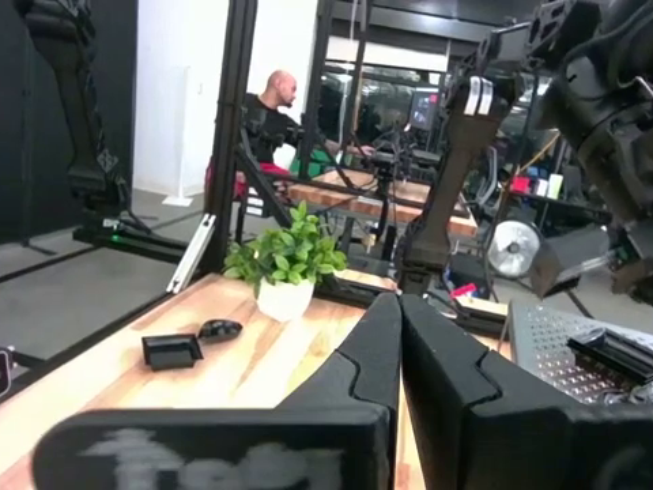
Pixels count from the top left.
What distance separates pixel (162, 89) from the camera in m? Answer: Around 3.95 m.
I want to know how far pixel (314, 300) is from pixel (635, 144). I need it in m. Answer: Around 0.59 m.
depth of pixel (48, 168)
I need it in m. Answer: Around 3.04 m.
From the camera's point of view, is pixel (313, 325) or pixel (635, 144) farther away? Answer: Pixel (313, 325).
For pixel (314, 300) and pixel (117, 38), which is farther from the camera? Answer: Pixel (117, 38).
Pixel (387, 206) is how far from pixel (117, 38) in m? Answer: Around 2.83 m.
